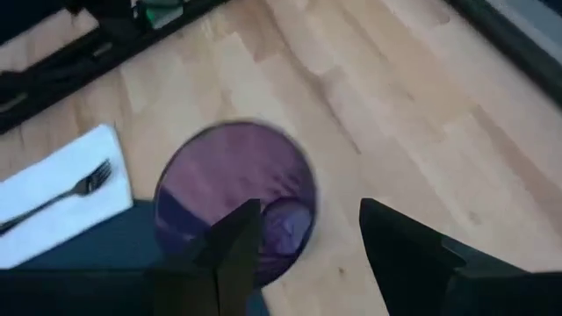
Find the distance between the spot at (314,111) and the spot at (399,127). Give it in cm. 9.4 cm.
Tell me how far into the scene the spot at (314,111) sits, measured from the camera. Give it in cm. 32.9 cm.
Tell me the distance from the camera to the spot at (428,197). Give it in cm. 27.3 cm.
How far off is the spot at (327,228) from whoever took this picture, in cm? 28.5 cm.
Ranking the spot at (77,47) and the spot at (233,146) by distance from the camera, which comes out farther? The spot at (77,47).
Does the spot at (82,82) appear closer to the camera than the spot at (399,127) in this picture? No.
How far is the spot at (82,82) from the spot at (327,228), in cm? 41.4 cm.
